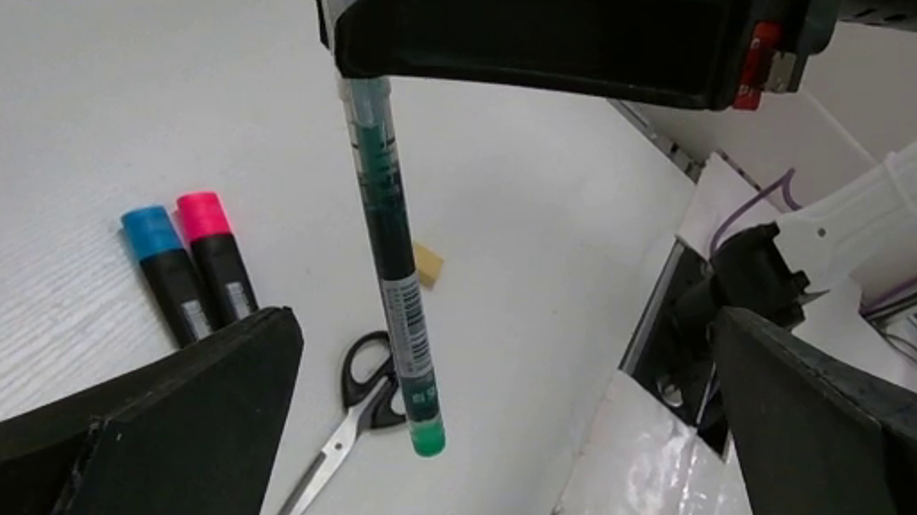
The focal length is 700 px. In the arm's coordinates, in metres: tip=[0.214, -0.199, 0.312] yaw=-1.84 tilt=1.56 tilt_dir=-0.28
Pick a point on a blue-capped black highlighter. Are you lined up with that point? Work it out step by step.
Blue-capped black highlighter: pixel (163, 260)
Spot straight below the gripper: (404, 412)
Gap right in the image ≈ -0.074 m
Gap up in the image ≈ 0.169 m
Image right, in the arm's axes = (cos(yaw), sin(yaw)) = (cos(-1.84), sin(-1.84)) = (-0.266, -0.964)
Image up, in the arm's axes = (-sin(yaw), cos(yaw)) = (0.964, -0.266)
Move = gap right × image right + gap up × image up = -0.074 × (-0.266, -0.964) + 0.169 × (0.964, -0.266) = (0.183, 0.026) m
New position = tip + move = (0.214, -0.199) + (0.183, 0.026) = (0.397, -0.173) m
Length of the move = √(0.183² + 0.026²) = 0.185 m
Lined up (within 0.02 m)? 0.185 ≥ 0.02, so no
